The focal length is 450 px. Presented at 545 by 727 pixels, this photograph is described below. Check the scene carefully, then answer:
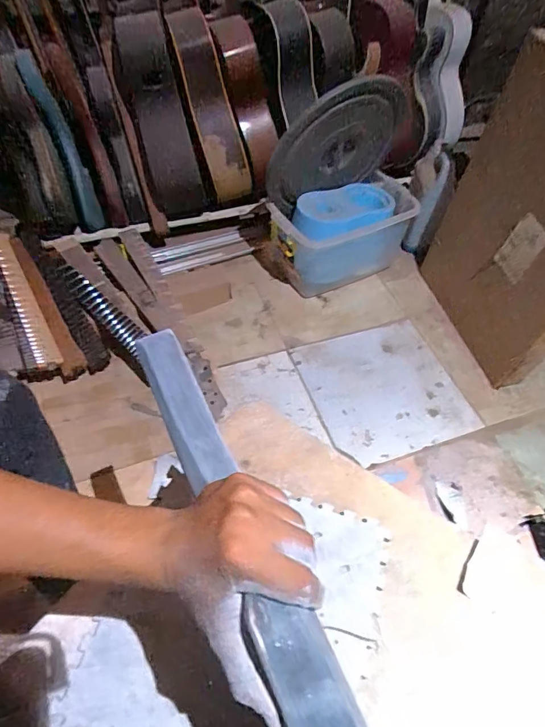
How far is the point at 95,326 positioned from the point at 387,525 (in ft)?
3.024

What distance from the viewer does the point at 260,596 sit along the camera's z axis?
0.271 meters

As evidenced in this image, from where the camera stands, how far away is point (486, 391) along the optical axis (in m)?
1.223

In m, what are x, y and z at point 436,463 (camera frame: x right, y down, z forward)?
(0.396, 0.243, 1.085)

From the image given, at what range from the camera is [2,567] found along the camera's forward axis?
0.280 meters

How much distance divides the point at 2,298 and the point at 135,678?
1.032 m

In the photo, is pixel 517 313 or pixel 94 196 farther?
pixel 94 196

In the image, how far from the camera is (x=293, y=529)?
0.296 meters

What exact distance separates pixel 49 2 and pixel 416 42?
100.7 cm

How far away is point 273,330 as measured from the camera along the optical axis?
1333mm

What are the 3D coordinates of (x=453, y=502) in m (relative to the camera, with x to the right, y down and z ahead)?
(0.415, 0.317, 1.026)

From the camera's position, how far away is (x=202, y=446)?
407 mm

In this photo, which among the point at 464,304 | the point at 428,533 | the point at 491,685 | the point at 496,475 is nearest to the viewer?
the point at 428,533

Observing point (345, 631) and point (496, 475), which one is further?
point (496, 475)

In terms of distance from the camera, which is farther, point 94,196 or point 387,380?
point 94,196

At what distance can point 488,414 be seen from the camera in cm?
118.2

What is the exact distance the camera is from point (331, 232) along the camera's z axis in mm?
1288

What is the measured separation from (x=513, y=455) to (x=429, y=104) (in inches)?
45.74

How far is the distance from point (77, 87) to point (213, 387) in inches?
33.37

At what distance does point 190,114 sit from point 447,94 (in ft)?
2.916

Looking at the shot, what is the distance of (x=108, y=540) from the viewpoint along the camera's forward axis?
0.997ft

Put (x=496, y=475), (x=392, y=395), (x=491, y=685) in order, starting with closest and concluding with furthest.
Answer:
(x=491, y=685) → (x=496, y=475) → (x=392, y=395)

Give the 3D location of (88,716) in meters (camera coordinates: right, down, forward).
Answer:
(-0.187, 0.358, 0.454)
